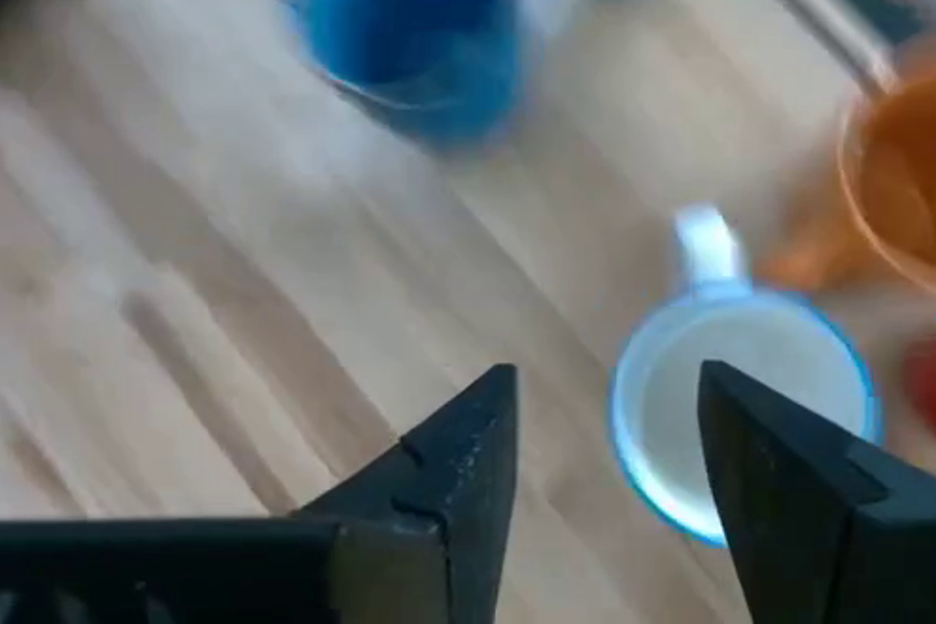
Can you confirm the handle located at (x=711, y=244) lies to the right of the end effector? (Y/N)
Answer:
Y
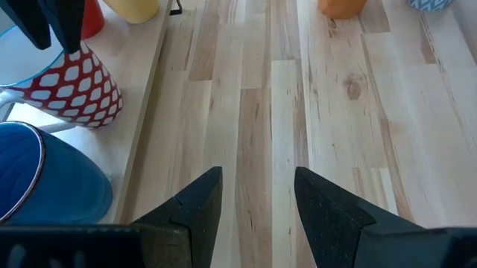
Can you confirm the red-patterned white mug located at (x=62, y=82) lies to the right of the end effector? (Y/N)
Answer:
N
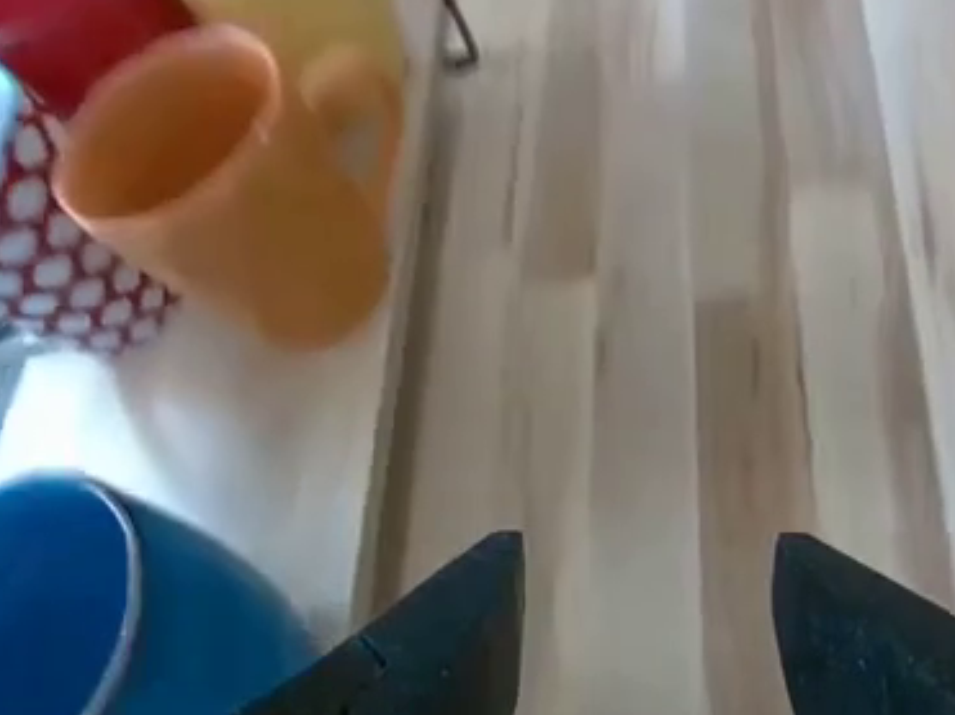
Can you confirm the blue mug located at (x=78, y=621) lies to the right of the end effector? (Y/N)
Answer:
N
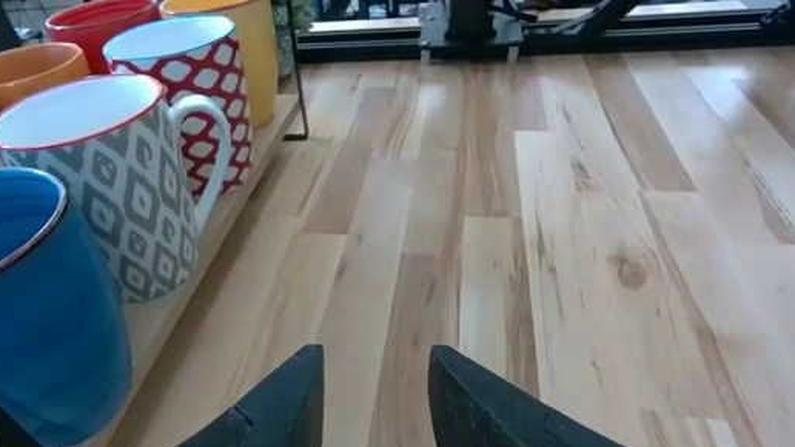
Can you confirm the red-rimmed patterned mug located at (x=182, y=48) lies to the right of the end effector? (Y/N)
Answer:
N
